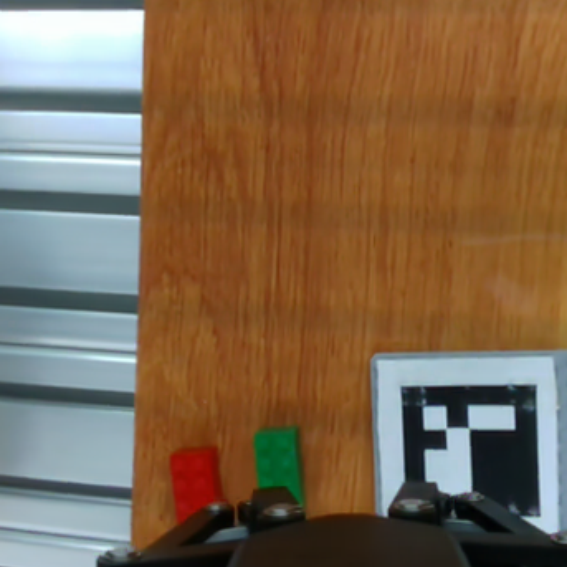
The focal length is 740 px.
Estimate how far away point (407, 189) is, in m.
0.280
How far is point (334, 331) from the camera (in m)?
0.288
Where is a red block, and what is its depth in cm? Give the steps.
Pixel: (192, 462)
Edges: (174, 486), (220, 481)
Apparent span = sqrt((220 - 174)^2 + (486 - 481)^2) = 46 px
True span ≈ 1.8 cm
Depth = focal length * true span / apparent span = 740 * 1.8 / 46 = 29.0 cm
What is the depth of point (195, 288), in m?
0.295
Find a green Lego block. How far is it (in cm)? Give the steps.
Pixel: (276, 450)
Edges: (256, 468), (299, 464)
Apparent span = sqrt((299 - 256)^2 + (468 - 464)^2) = 43 px
True span ≈ 1.7 cm
Depth = focal length * true span / apparent span = 740 * 1.7 / 43 = 29.3 cm
